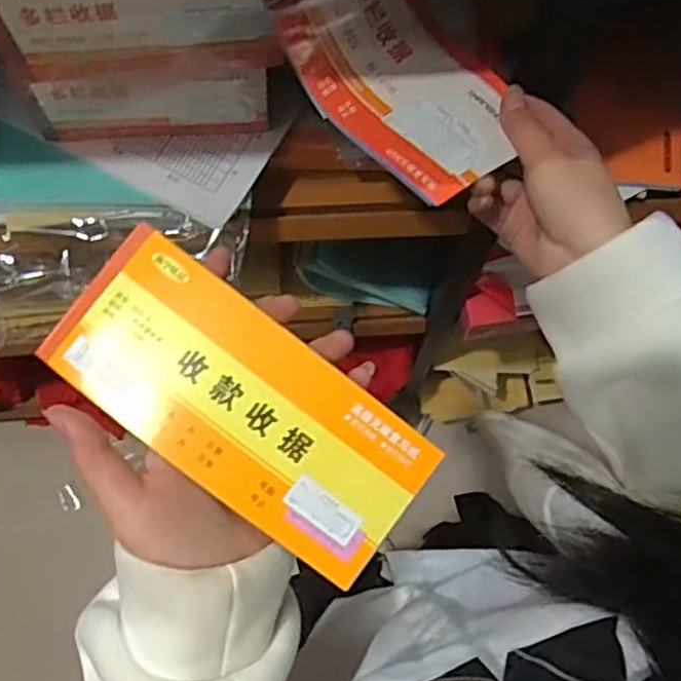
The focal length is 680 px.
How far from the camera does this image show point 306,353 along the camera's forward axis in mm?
302

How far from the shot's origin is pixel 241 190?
1.740ft

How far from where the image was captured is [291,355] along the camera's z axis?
0.992 ft

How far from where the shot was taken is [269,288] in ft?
2.805

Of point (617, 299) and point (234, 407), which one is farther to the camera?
point (617, 299)

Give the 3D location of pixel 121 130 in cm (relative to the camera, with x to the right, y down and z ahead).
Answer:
(-17.0, -16.2, 52.3)

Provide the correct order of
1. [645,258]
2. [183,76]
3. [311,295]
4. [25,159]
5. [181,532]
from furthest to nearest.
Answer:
[311,295] > [25,159] > [183,76] > [645,258] > [181,532]

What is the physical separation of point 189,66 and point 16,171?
0.172 meters

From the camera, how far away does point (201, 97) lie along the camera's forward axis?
504 mm

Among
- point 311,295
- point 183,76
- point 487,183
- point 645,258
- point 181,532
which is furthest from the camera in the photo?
point 311,295

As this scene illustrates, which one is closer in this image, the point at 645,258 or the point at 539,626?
the point at 539,626

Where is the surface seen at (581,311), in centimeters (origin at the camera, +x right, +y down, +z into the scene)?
(12.7, -1.5, 36.5)

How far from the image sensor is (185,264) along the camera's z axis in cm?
30.4

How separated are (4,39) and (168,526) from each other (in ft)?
1.021

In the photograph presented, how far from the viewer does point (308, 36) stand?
40.6cm

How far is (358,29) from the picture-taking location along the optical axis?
416mm

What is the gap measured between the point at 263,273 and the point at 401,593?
0.474 m

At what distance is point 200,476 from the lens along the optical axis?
11.59 inches

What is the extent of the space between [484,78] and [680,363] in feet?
0.669

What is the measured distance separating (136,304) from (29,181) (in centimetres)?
29.8

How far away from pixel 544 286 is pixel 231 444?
7.66 inches

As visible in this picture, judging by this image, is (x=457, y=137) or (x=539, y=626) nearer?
(x=539, y=626)

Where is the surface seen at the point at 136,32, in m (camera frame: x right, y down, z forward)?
(-0.122, -0.184, 0.401)
